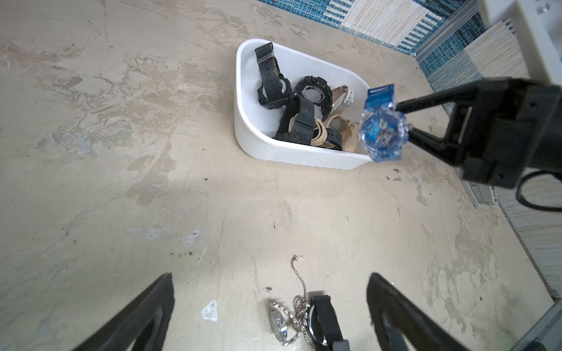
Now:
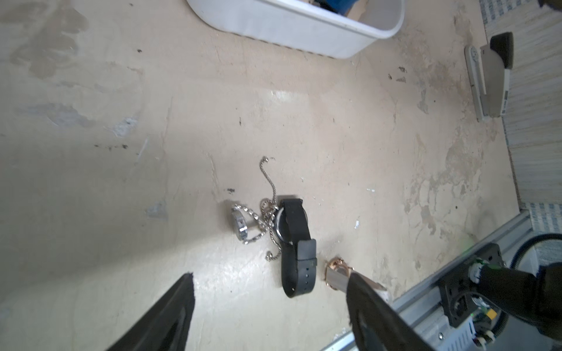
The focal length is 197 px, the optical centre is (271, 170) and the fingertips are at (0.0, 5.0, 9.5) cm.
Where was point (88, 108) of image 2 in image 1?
[169, 224]
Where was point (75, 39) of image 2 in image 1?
[167, 175]
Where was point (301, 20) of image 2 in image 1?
[318, 155]
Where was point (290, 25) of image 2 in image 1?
[309, 157]
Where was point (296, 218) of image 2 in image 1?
[327, 316]
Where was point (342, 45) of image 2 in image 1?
[347, 163]
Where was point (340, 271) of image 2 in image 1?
out of view
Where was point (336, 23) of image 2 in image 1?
[343, 156]
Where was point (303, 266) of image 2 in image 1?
out of view
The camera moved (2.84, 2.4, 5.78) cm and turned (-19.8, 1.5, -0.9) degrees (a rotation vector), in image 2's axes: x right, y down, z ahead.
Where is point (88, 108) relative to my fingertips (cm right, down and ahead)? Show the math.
Same point in image 1: (169, 224)
Lens distortion: small
Without the rotation = (169, 224) rotated by (19.8, -1.5, 0.9) degrees = (165, 153)
Parallax in x = 165 - 88 = 77 px
Pixels from centre = 165 - 271 = -106 px
Depth = (focal length · move right - pixels from centre · move ahead) / parallax = (197 · 2.84 - (-106) · 5.78) / 77 = (559.48 - (-612.68)) / 77 = 1172.16 / 77 = 15.2 cm
Right of the camera ≈ -14.2 cm
Down from the camera ≈ -4.5 cm
Offset = (right, down, depth) - fingertips = (-14.2, -4.5, 15.2) - (0.0, 5.0, 9.5) = (-14.2, -9.5, 5.7) cm
If I closed now, would that point be between the fingertips? no
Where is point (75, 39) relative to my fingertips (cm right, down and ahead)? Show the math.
Same point in image 1: (167, 175)
Lens distortion: small
Without the rotation = (167, 175) rotated by (19.8, -1.5, 0.9) degrees = (155, 102)
Parallax in x = 155 - 75 = 80 px
Pixels from centre = 155 - 271 = -116 px
Depth = (focal length · move right - pixels from centre · move ahead) / parallax = (197 · 2.84 - (-116) · 5.78) / 80 = (559.48 - (-670.48)) / 80 = 1229.96 / 80 = 15.4 cm
Right of the camera ≈ -15.4 cm
Down from the camera ≈ -9.7 cm
Offset = (right, down, depth) - fingertips = (-15.4, -9.7, 15.4) - (0.0, 5.0, 9.5) = (-15.4, -14.7, 5.9) cm
If I closed now, would that point be between the fingertips? no
